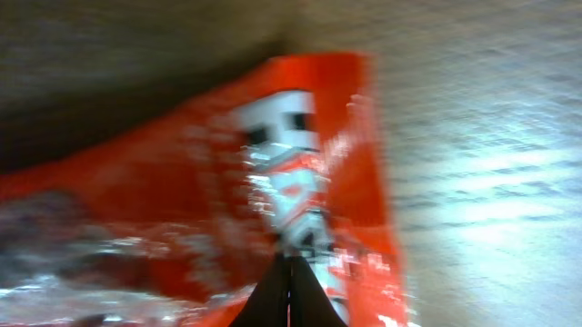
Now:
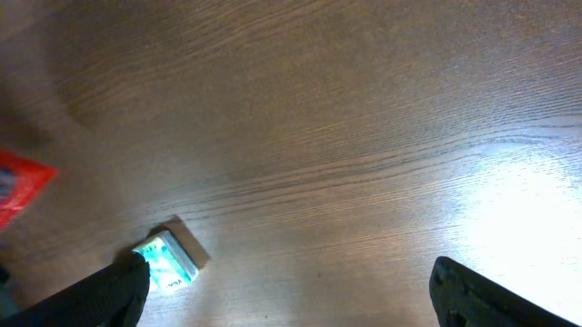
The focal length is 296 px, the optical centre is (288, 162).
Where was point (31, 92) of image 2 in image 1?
out of view
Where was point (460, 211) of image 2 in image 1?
out of view
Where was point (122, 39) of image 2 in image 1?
out of view
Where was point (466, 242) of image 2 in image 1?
out of view
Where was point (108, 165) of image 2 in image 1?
out of view
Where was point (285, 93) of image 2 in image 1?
out of view
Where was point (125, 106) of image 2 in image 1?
out of view
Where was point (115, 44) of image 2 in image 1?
out of view
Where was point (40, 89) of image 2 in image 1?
out of view
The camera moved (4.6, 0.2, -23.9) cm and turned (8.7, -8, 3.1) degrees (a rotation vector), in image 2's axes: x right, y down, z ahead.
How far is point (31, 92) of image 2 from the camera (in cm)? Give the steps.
Same point in image 1: out of view, so can't triangulate
Depth: about 35.3 cm
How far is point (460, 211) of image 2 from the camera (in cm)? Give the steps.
Same point in image 1: out of view, so can't triangulate
Depth: about 30.5 cm
